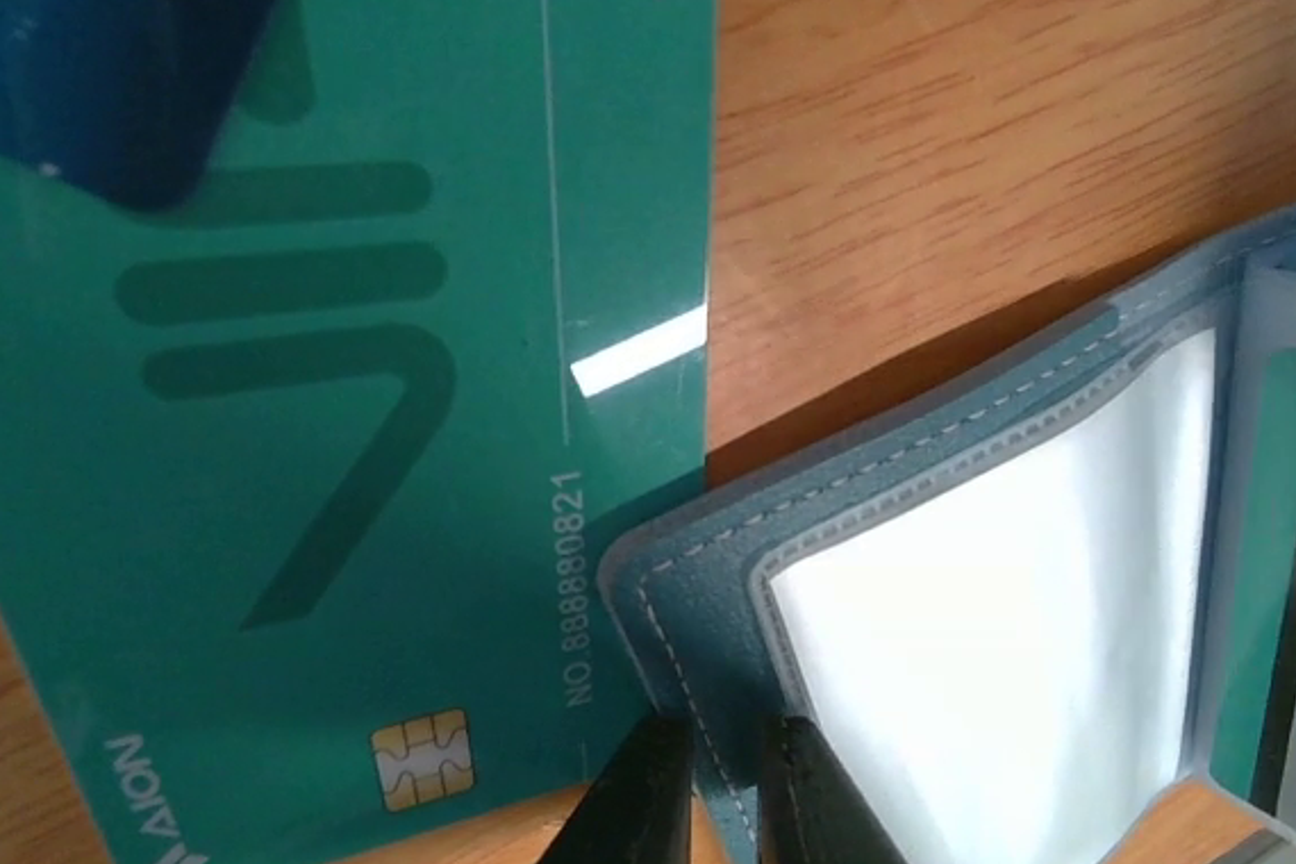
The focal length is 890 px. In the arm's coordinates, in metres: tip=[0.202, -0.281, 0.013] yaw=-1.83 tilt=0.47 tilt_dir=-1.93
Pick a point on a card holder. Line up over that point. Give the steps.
Card holder: pixel (981, 583)
Going straight down, the gripper lands at: (724, 765)
Error right in the picture ≈ 0.030 m
Error up in the picture ≈ 0.016 m
Picture right, in the arm's axes = (cos(yaw), sin(yaw)) = (cos(-1.83), sin(-1.83)) = (-0.256, -0.967)
Picture up, in the arm's axes = (-sin(yaw), cos(yaw)) = (0.967, -0.256)
Move = error right × picture right + error up × picture up = 0.030 × (-0.256, -0.967) + 0.016 × (0.967, -0.256) = (0.008, -0.033) m
New position = tip + move = (0.202, -0.281) + (0.008, -0.033) = (0.210, -0.314) m
Length of the move = √(0.008² + (-0.033)²) = 0.034 m
Lined up to begin with (within 0.02 m)? 0.034 ≥ 0.02, so no
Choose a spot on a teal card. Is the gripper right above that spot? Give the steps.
Teal card: pixel (344, 410)
Going straight down, the gripper lands at: (724, 765)
Error right in the picture ≈ -0.029 m
Error up in the picture ≈ 0.047 m
Picture right, in the arm's axes = (cos(yaw), sin(yaw)) = (cos(-1.83), sin(-1.83)) = (-0.256, -0.967)
Picture up, in the arm's axes = (-sin(yaw), cos(yaw)) = (0.967, -0.256)
Move = error right × picture right + error up × picture up = -0.029 × (-0.256, -0.967) + 0.047 × (0.967, -0.256) = (0.053, 0.016) m
New position = tip + move = (0.202, -0.281) + (0.053, 0.016) = (0.255, -0.265) m
Length of the move = √(0.053² + 0.016²) = 0.055 m
Lined up (within 0.02 m)? 0.055 ≥ 0.02, so no
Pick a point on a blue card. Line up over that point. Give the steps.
Blue card: pixel (126, 30)
Going straight down, the gripper lands at: (724, 765)
Error right in the picture ≈ -0.037 m
Error up in the picture ≈ 0.072 m
Picture right, in the arm's axes = (cos(yaw), sin(yaw)) = (cos(-1.83), sin(-1.83)) = (-0.256, -0.967)
Picture up, in the arm's axes = (-sin(yaw), cos(yaw)) = (0.967, -0.256)
Move = error right × picture right + error up × picture up = -0.037 × (-0.256, -0.967) + 0.072 × (0.967, -0.256) = (0.079, 0.017) m
New position = tip + move = (0.202, -0.281) + (0.079, 0.017) = (0.281, -0.264) m
Length of the move = √(0.079² + 0.017²) = 0.081 m
Lined up to begin with (within 0.02 m)? 0.081 ≥ 0.02, so no
